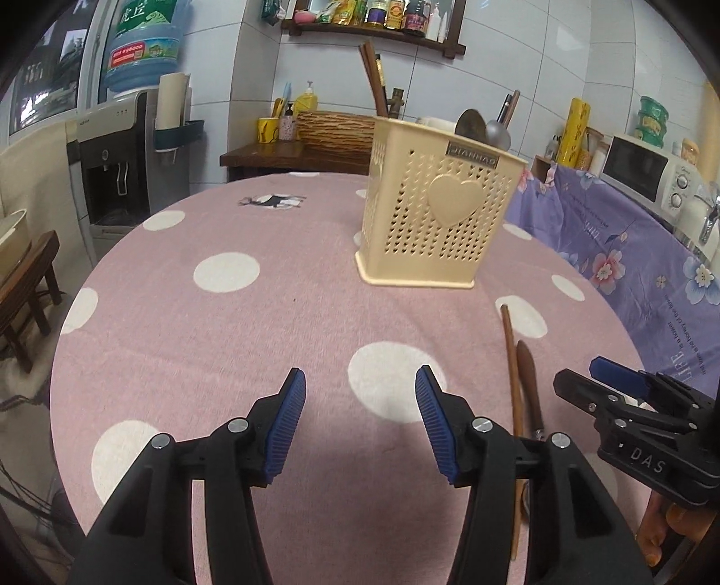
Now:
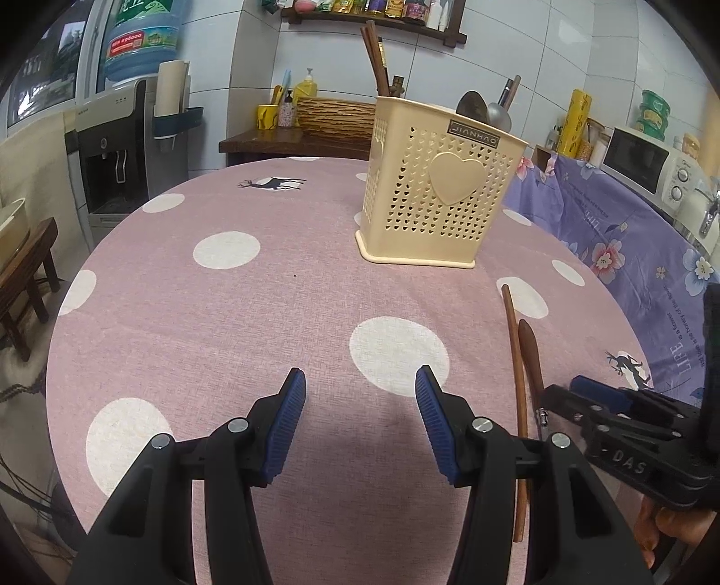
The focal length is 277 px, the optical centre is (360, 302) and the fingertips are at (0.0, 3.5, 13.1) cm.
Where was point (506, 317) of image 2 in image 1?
[504, 339]
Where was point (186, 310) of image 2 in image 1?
[187, 334]
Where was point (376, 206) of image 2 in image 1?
[375, 229]
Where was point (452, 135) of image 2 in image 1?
[450, 157]
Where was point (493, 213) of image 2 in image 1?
[493, 232]
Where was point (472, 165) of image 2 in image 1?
[471, 187]
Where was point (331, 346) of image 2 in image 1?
[330, 373]
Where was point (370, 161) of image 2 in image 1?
[369, 179]
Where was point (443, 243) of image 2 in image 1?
[442, 264]
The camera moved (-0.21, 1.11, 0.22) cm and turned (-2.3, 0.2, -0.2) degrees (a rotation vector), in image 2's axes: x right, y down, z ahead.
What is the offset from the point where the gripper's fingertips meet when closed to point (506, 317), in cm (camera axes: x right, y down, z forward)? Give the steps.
In image 1: (504, 339)
Lens distortion: too large to triangulate
Estimated depth ≈ 24.1 cm
Right of the camera ≈ 14.1 cm
Down from the camera ≈ 1.5 cm
Offset = (right, down, depth) − fingertips = (14.1, 1.5, 24.1) − (0.0, 3.5, 13.1) = (14.1, -2.0, 11.0) cm
Between the fingers? no
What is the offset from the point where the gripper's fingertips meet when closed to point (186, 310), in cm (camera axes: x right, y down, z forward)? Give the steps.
In image 1: (187, 334)
Lens distortion: too large to triangulate
Estimated depth ≈ 18.3 cm
Right of the camera ≈ -13.5 cm
Down from the camera ≈ 0.7 cm
Offset = (right, down, depth) − fingertips = (-13.5, 0.7, 18.3) − (0.0, 3.5, 13.1) = (-13.5, -2.8, 5.2) cm
Between the fingers? no
